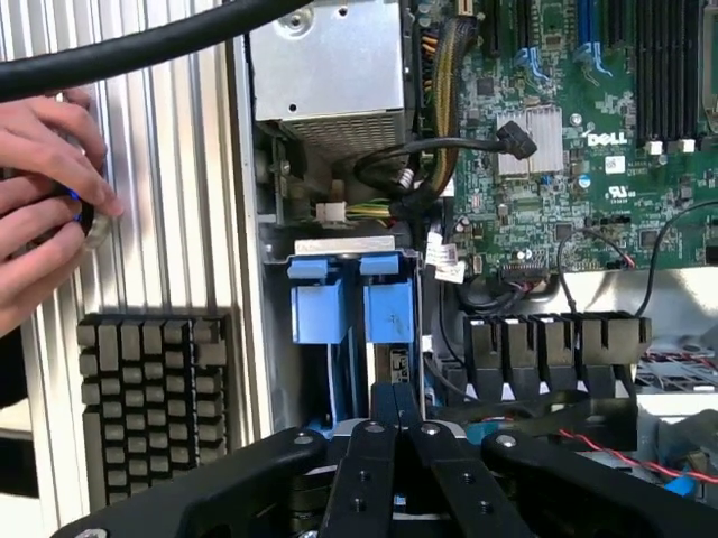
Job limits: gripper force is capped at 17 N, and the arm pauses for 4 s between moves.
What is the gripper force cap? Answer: The gripper force is capped at 17 N.
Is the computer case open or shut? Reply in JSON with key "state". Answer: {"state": "open"}
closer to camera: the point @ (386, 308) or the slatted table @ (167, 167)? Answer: The point @ (386, 308)
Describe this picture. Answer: A black gripper reaches over an open Dell computer with a green circuit board, while a keyboard and a person's hands are on the left.
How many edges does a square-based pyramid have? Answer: Eight edges
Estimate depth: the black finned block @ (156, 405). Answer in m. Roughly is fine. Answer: Roughly 0.35m
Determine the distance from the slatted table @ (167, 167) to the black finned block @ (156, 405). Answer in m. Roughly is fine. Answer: Roughly 0.20m
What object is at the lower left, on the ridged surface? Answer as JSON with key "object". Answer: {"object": "keyboard"}
